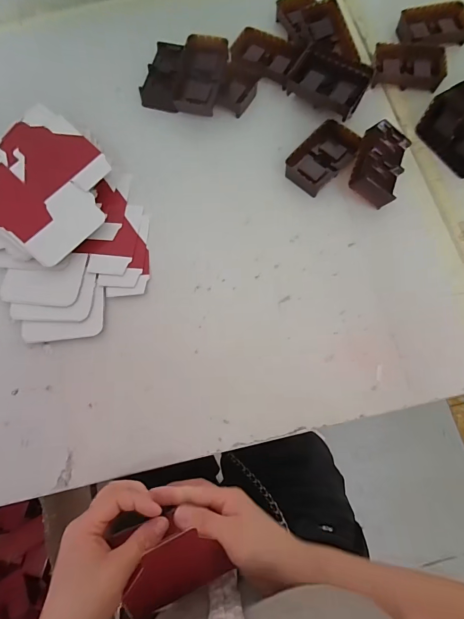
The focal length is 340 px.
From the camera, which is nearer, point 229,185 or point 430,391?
point 430,391

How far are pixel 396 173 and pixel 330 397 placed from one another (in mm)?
288

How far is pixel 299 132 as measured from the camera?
470 millimetres

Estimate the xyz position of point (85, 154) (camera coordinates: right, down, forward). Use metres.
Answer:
(-0.184, -0.194, 0.430)

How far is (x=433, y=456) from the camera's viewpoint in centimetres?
104.8

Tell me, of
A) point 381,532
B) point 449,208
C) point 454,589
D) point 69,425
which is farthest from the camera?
point 381,532

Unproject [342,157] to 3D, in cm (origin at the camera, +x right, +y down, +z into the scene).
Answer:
(14.4, -19.7, 44.6)

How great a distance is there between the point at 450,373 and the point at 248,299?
23.8 centimetres

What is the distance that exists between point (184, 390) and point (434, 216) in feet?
1.231

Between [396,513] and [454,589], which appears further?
[396,513]

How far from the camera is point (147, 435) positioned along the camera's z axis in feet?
1.202

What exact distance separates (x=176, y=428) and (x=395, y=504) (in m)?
0.982

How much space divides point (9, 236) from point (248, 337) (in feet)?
1.008

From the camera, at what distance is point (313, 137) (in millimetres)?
440

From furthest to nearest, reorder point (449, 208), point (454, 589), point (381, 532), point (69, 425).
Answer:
point (381, 532), point (449, 208), point (69, 425), point (454, 589)

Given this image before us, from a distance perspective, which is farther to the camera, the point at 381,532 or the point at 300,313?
the point at 381,532

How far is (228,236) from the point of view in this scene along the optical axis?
429mm

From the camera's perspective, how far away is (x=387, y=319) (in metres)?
0.399

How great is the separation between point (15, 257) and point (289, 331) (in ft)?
1.107

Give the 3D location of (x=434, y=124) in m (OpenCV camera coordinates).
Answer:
(0.262, -0.240, 0.445)

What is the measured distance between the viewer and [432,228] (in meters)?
0.427

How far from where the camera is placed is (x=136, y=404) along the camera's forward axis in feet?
1.234

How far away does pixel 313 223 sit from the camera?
1.408 feet
